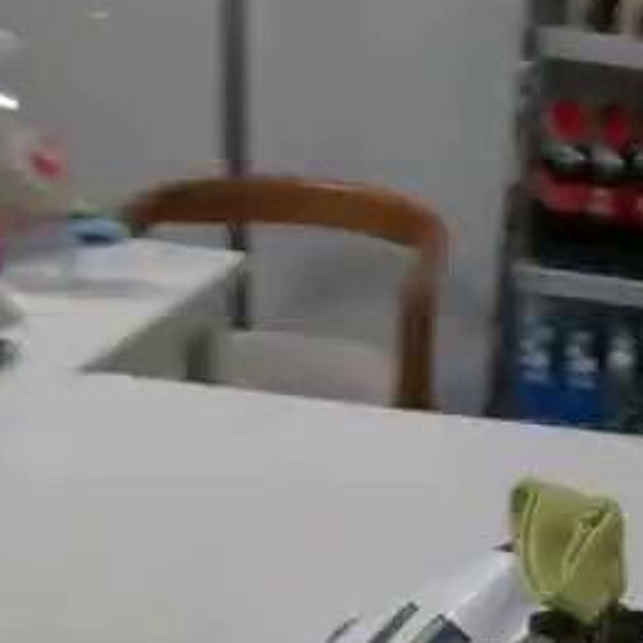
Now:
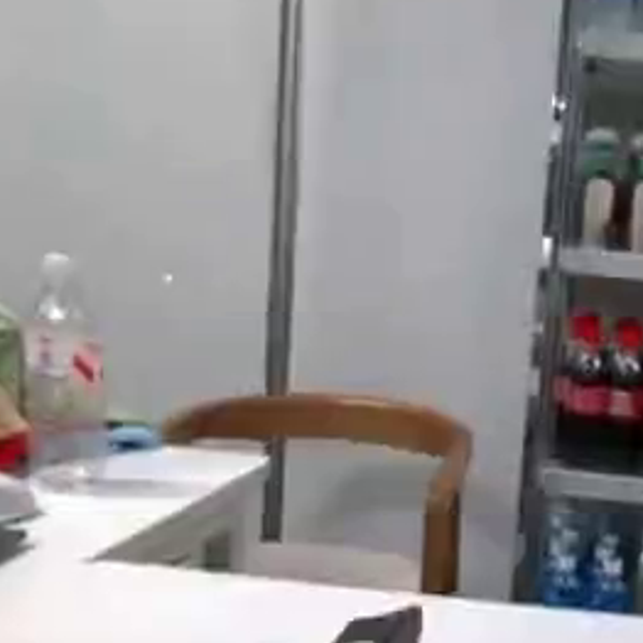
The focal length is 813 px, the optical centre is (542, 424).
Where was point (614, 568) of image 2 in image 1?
[586, 365]
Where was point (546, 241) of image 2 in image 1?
[528, 22]
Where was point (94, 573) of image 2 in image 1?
[82, 385]
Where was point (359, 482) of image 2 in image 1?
[329, 270]
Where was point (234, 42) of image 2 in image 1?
out of view
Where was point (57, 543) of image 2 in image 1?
[40, 351]
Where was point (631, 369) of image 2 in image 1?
[613, 164]
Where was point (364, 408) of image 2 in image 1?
[333, 196]
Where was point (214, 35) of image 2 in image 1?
out of view
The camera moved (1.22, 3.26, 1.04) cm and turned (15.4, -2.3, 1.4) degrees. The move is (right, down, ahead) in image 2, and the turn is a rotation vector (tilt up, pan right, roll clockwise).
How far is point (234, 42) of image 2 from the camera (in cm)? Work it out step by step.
Match in image 1: out of view, so can't triangulate
Depth by eye ~ 181.4 cm
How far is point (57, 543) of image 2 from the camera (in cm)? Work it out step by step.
Match in image 1: (40, 351)
Lens distortion: small
With the camera's turn undone = (40, 351) rotated by (-15.4, 2.3, -1.4) degrees = (79, 582)
Parallax in y = 582 - 543 = 39 px
Pixels from centre = 582 - 424 = 158 px
Depth = (focal length * move down - pixels from centre * move ahead) / parallax = (813 * 3.26 - 158 * 1.04) / 39 = (2650.38 - 164.32) / 39 = 2486.06 / 39 = 63.7 cm
